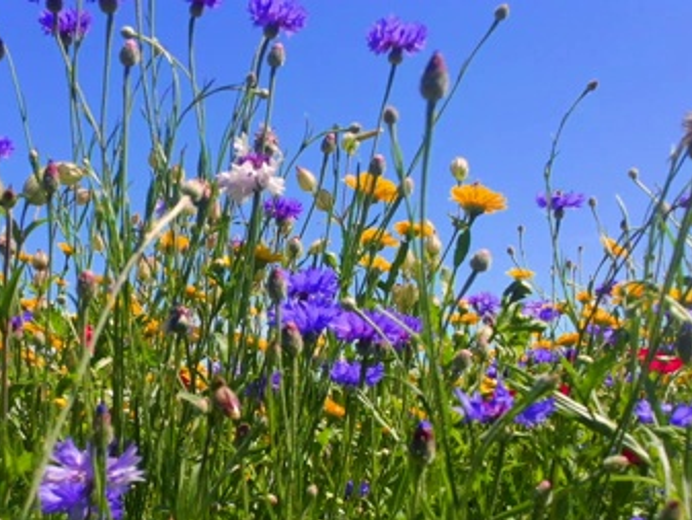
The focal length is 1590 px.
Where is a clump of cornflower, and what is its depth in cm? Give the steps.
Position in the image: (83, 481)
Endpoints: (37, 494), (140, 469)
Apparent size = √((140 - 37)² + (494 - 469)²) = 106 px
Real size ≈ 4.0 cm
Distance from the camera = focal length × real size / apparent size = 1590 × 4.0 / 106 = 60.0 cm
